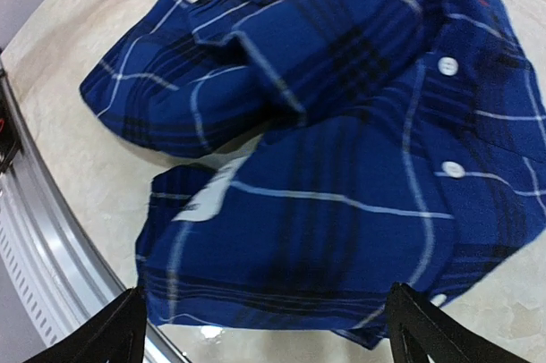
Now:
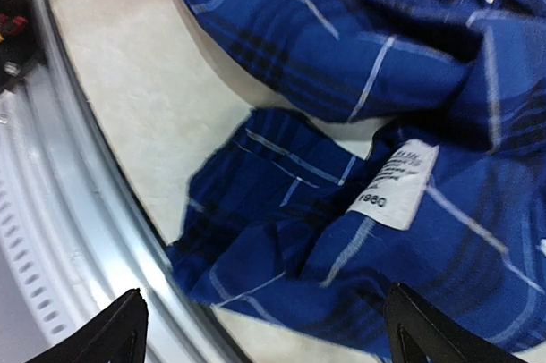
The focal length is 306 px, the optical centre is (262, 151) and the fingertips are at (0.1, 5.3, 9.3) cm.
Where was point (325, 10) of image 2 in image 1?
[169, 74]
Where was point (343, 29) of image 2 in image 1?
[182, 83]
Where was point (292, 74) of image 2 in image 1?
[155, 134]
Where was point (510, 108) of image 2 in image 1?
[298, 77]
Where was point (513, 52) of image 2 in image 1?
[276, 33]
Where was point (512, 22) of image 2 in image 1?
[279, 5]
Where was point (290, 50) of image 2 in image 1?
[148, 118]
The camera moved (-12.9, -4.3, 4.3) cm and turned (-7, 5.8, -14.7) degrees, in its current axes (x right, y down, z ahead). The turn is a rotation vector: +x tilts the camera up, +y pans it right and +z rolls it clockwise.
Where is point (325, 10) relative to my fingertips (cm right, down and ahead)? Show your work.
In image 1: (169, 74)
Lens distortion: too large to triangulate
Depth by eye ≈ 16.6 cm
Right of the camera ≈ 3.7 cm
Down from the camera ≈ -8.4 cm
Offset = (right, down, depth) - fingertips = (3.7, -8.4, 16.6) - (0.1, 5.3, 9.3) = (3.6, -13.7, 7.3) cm
Is that point where the fingertips would close? no
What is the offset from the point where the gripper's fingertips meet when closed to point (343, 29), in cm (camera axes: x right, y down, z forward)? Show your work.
In image 1: (182, 83)
Lens distortion: too large to triangulate
Depth by eye ≈ 15.9 cm
Right of the camera ≈ 4.5 cm
Down from the camera ≈ -6.8 cm
Offset = (right, down, depth) - fingertips = (4.5, -6.8, 15.9) - (0.1, 5.3, 9.3) = (4.4, -12.1, 6.6) cm
Is that point where the fingertips would close? no
